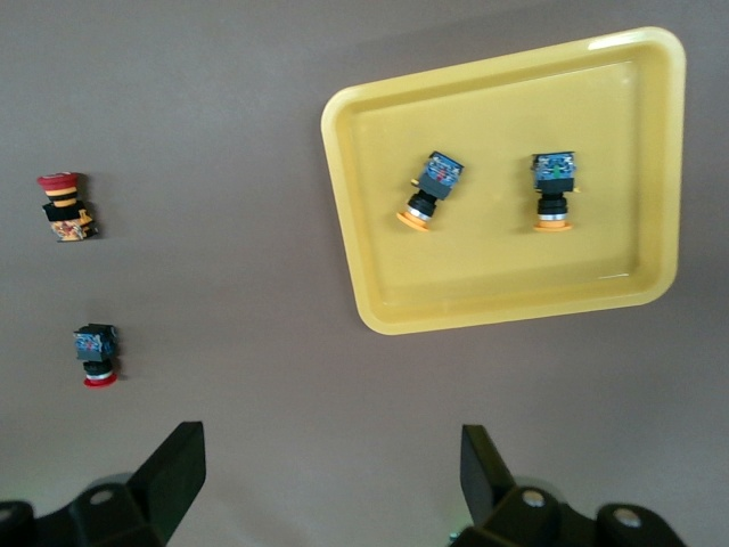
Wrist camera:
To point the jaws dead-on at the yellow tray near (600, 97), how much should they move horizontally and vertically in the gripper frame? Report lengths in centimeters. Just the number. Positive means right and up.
+24.2, +20.2

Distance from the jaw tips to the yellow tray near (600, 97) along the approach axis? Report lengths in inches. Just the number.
11.3

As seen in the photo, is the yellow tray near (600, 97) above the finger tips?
yes

